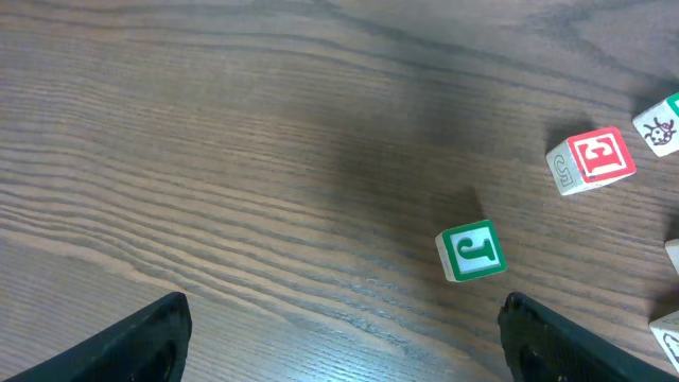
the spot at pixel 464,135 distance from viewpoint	0.243 m
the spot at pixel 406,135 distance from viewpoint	0.248 m
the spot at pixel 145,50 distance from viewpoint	0.297 m
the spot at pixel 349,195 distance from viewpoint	0.243 m
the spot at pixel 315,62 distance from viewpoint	0.272 m
